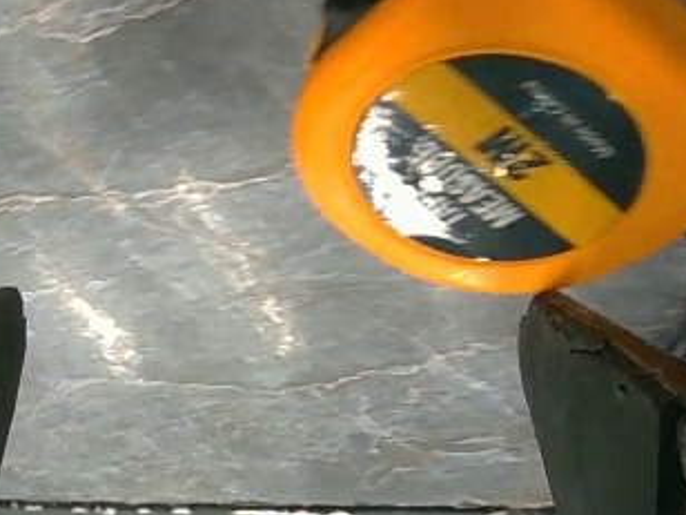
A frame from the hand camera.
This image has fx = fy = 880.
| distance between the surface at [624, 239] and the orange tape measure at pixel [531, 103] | 1.2 inches. |
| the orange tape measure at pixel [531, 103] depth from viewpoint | 4.5 inches. |
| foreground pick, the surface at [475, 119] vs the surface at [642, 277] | The surface at [475, 119]. |
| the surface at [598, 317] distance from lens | 5.2 inches. |
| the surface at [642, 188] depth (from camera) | 4.9 inches. |
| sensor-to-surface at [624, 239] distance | 5.2 inches. |
